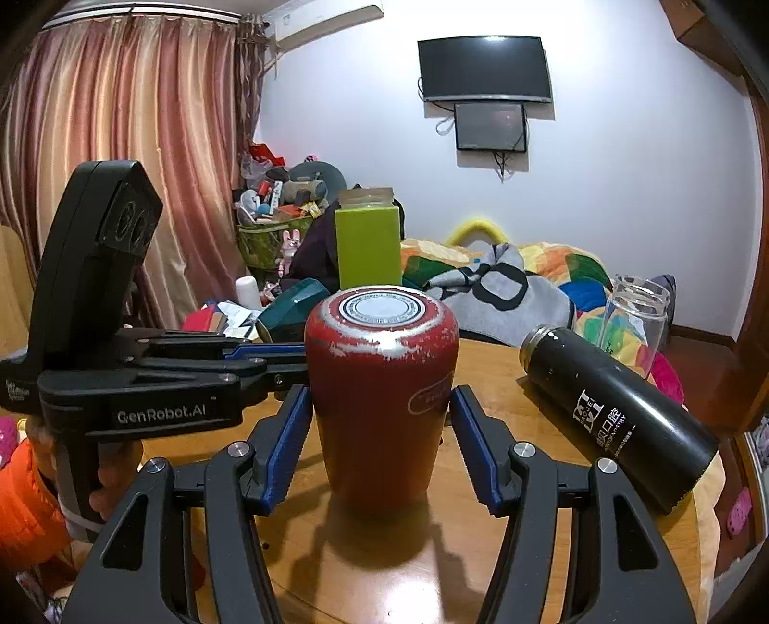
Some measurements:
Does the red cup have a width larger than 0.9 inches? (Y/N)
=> Y
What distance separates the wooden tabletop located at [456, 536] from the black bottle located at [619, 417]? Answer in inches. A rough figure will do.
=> I get 5 inches.
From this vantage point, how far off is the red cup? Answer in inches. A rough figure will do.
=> Roughly 4 inches from the viewpoint.
